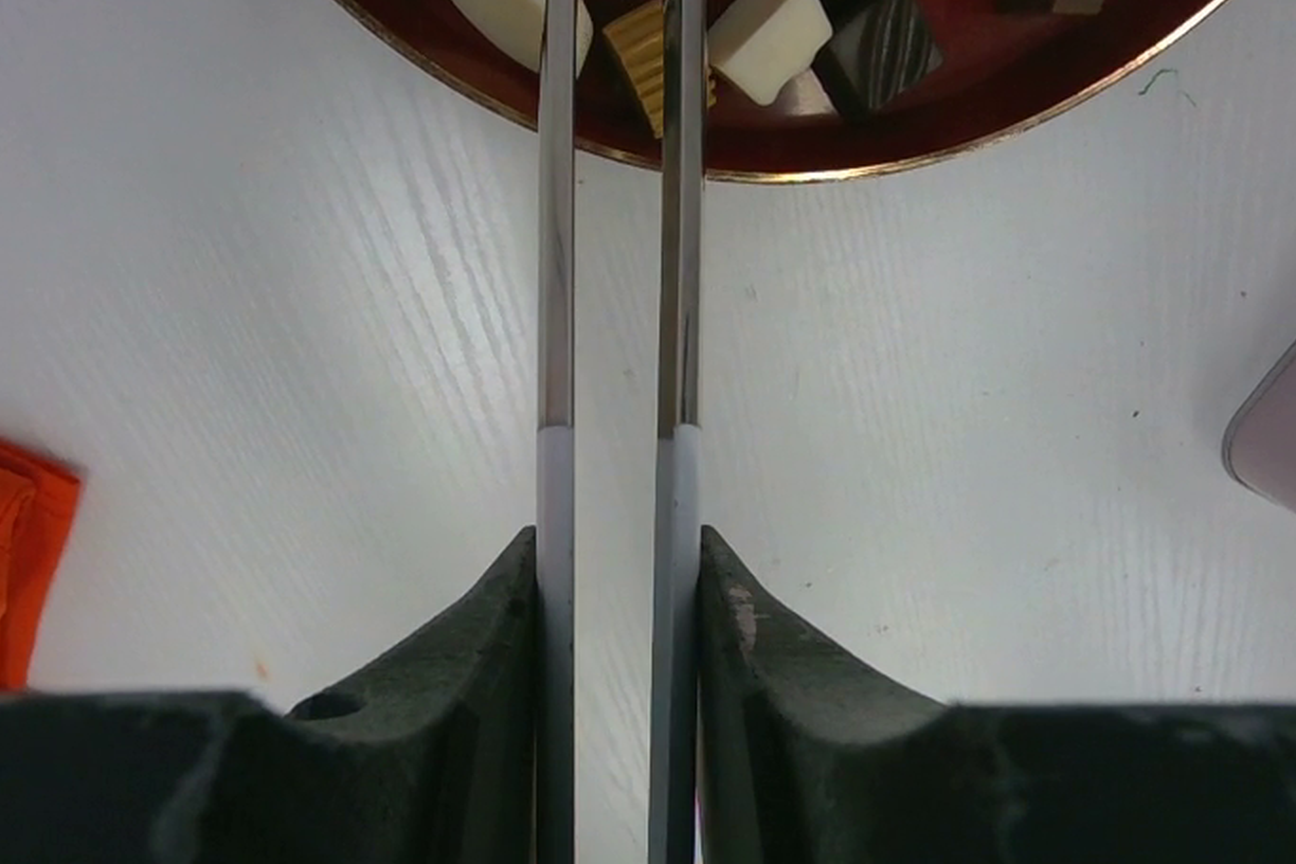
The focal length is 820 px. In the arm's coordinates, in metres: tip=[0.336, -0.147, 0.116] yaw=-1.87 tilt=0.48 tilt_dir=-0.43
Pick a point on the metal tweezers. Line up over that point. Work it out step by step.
Metal tweezers: at (669, 842)
Spot straight below the gripper: (598, 357)
Gap right in the picture: about 0.003 m
Gap up in the picture: about -0.016 m
Picture right, in the arm's axes = (cos(yaw), sin(yaw)) = (cos(-1.87), sin(-1.87)) = (-0.295, -0.956)
Picture up, in the arm's axes = (-sin(yaw), cos(yaw)) = (0.956, -0.295)
Move = gap right * picture right + gap up * picture up = 0.003 * (-0.295, -0.956) + (-0.016) * (0.956, -0.295) = (-0.016, 0.002) m
Goal = tip + move = (0.336, -0.147) + (-0.016, 0.002) = (0.320, -0.145) m
Length of the move = sqrt((-0.016)^2 + 0.002^2) = 0.016 m
Lined up before the move (within 0.02 m)? 0.016 < 0.02, so yes
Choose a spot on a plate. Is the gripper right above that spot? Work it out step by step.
Plate: at (1022, 61)
Spot straight below the gripper: (598, 357)
Gap right in the picture: about 0.110 m
Gap up in the picture: about 0.081 m
Picture right, in the arm's axes = (cos(yaw), sin(yaw)) = (cos(-1.87), sin(-1.87)) = (-0.295, -0.956)
Picture up, in the arm's axes = (-sin(yaw), cos(yaw)) = (0.956, -0.295)
Move = gap right * picture right + gap up * picture up = 0.110 * (-0.295, -0.956) + 0.081 * (0.956, -0.295) = (0.045, -0.129) m
Goal = tip + move = (0.336, -0.147) + (0.045, -0.129) = (0.381, -0.276) m
Length of the move = sqrt(0.045^2 + (-0.129)^2) = 0.137 m
Lined up (within 0.02 m)? 0.137 >= 0.02, so no
